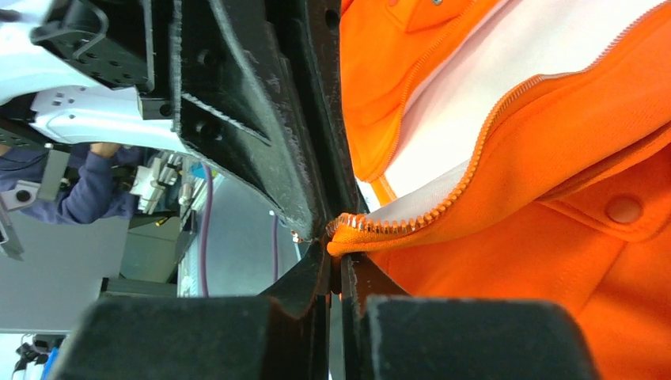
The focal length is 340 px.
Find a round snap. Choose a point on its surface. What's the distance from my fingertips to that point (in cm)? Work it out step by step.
Where the fingertips would meet: pixel (336, 236), depth ≈ 14.9 cm
Round snap: pixel (623, 209), depth ≈ 19.6 cm
Forward = object depth − fingertip depth = 19.6 − 14.9 = 4.7 cm
Right of the fingertips ≈ 16.6 cm
Down from the fingertips ≈ -0.9 cm
Distance = √(forward² + right² + down²) = √(4.7² + 16.6² + (-0.9)²) = 17.3 cm
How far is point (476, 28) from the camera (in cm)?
30.6
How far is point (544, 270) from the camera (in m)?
0.217
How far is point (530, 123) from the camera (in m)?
0.153
